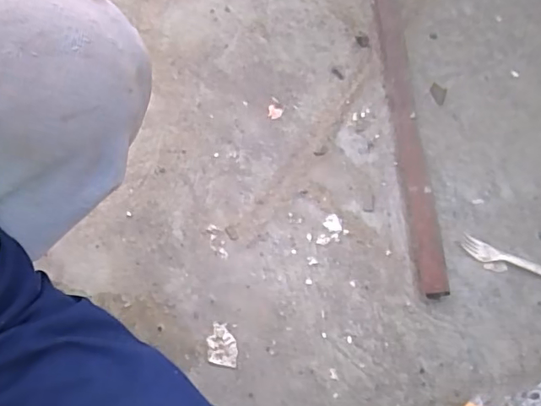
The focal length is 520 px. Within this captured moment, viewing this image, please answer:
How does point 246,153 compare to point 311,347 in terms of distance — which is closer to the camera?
point 311,347

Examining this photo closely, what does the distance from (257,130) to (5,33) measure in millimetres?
514

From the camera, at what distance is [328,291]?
2.065 feet

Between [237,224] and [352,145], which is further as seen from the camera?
[352,145]

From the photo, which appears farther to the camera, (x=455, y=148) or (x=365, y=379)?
(x=455, y=148)

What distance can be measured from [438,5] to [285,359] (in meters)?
0.611

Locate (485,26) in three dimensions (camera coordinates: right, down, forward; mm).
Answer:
(334, -274, 840)

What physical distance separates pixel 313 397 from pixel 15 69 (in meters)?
0.470

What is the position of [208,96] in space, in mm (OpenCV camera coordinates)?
(-88, -151, 744)

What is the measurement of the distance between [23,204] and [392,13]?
2.339ft

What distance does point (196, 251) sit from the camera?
0.639 metres

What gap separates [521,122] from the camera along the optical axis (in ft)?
2.520

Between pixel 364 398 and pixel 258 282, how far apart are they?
17.5 centimetres

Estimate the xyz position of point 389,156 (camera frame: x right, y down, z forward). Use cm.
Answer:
(16.1, -6.3, 72.0)

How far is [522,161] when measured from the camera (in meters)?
0.736

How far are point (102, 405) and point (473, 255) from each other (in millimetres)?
518

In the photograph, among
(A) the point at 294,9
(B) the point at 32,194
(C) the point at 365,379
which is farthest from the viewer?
(A) the point at 294,9

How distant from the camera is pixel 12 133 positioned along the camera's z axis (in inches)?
9.32

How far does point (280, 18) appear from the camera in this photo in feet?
2.701

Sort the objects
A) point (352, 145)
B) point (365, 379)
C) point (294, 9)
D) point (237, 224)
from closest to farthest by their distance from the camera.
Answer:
point (365, 379) < point (237, 224) < point (352, 145) < point (294, 9)

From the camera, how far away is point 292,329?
0.603 m

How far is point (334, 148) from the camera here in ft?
2.366

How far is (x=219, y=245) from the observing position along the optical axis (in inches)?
25.35
